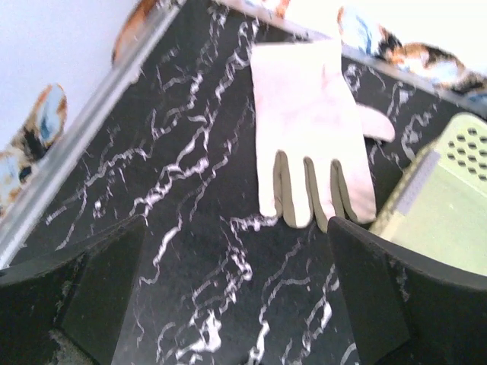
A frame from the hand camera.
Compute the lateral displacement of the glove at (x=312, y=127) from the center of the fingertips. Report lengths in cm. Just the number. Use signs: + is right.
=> 9.5
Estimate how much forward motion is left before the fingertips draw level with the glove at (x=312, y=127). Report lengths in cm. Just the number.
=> 22.4
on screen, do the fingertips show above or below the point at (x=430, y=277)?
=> above
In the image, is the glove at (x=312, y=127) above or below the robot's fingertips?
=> above
